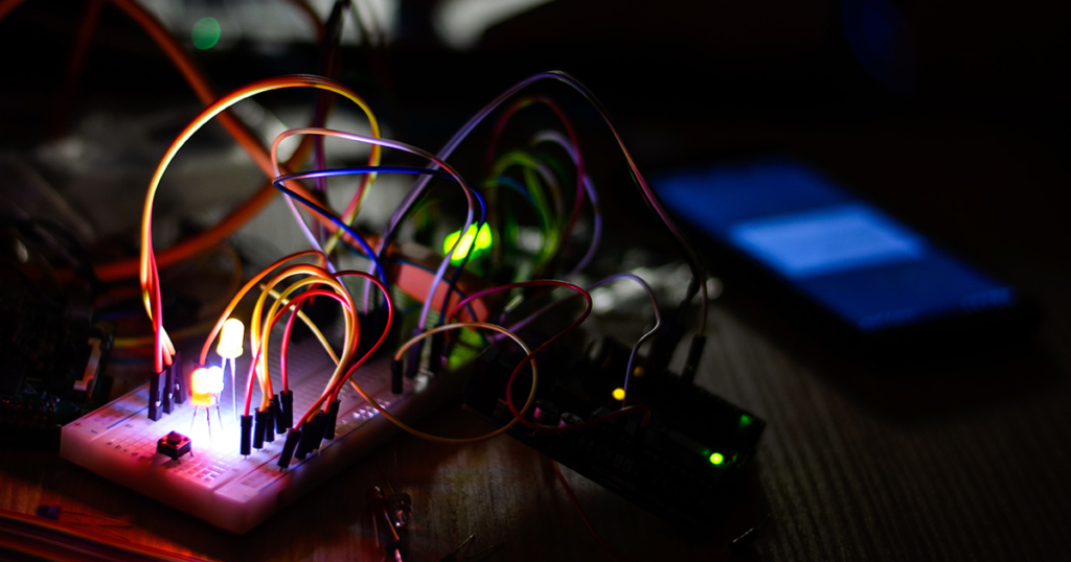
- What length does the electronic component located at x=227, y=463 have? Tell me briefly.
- Probably 8.8 centimetres.
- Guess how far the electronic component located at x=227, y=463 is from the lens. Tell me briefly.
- Close to 19.1 centimetres.
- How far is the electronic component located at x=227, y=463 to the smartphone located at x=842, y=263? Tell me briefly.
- I get 19.5 centimetres.
